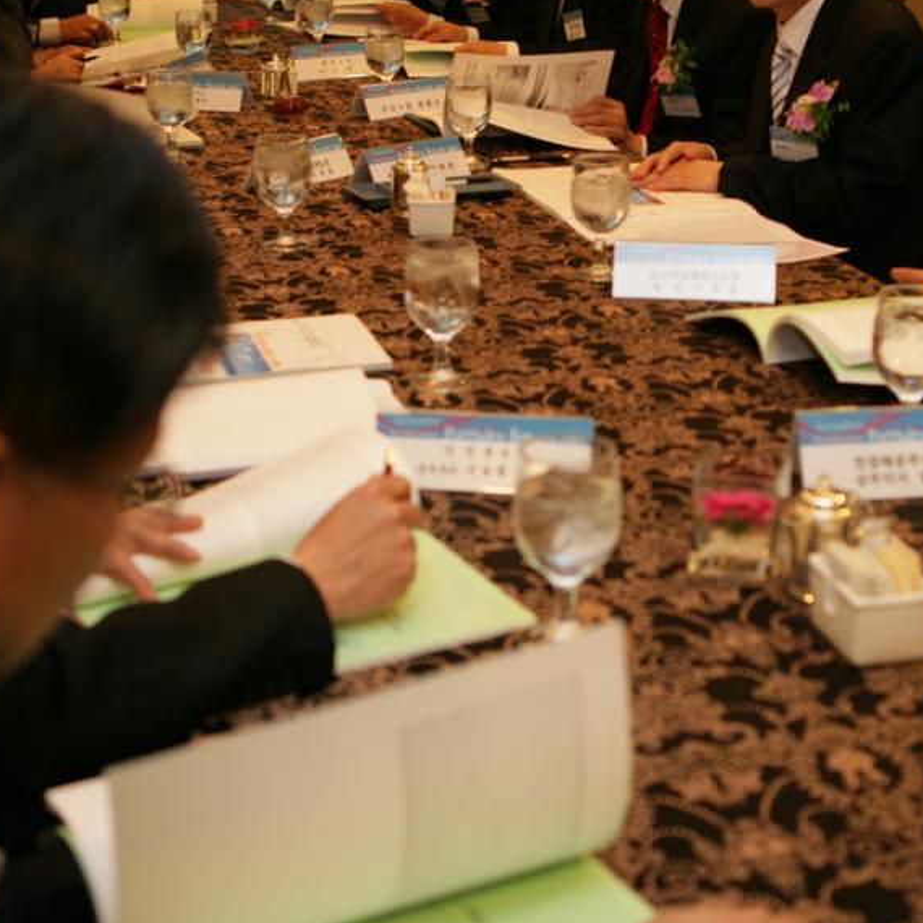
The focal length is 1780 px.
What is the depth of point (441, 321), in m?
2.020
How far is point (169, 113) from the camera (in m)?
3.556
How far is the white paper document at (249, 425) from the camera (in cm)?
185.6
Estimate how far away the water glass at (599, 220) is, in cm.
252.9
